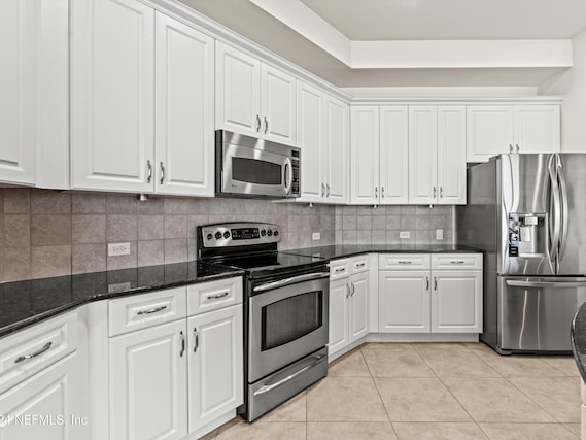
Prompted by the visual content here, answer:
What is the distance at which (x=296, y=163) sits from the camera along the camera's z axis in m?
2.96

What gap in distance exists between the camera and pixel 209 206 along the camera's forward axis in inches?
107

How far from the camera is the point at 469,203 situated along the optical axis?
12.0 feet

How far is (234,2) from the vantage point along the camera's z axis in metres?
2.40

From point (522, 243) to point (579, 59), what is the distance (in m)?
1.91

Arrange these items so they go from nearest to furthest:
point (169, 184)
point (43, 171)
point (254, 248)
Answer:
point (43, 171) < point (169, 184) < point (254, 248)

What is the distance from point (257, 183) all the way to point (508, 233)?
2275 millimetres

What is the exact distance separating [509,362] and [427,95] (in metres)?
2.88

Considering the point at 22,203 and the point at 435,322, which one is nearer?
the point at 22,203

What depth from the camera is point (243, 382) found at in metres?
2.17

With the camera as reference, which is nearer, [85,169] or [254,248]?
[85,169]

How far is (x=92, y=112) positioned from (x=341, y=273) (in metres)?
2.15

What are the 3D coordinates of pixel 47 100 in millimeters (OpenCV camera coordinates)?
(-1111, -542, 1623)

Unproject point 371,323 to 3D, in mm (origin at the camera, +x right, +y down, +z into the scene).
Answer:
(784, 1028, 3471)

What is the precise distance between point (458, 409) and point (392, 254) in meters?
1.51

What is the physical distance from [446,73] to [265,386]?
3400 millimetres

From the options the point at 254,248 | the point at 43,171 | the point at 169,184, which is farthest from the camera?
the point at 254,248

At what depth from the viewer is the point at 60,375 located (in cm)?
135

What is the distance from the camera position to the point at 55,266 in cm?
193

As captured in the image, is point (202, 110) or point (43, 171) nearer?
point (43, 171)

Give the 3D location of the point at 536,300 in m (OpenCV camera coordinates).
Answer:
(2.18, 0.72, 3.07)

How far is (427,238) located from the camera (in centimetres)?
399

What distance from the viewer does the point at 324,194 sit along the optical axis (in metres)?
3.38
